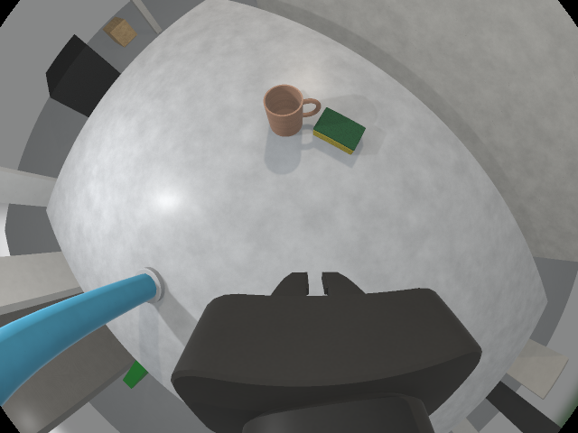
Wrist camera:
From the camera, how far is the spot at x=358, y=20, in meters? 0.50 metres
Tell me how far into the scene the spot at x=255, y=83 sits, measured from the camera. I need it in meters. 0.45 metres
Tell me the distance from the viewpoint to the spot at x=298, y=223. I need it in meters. 0.43 metres
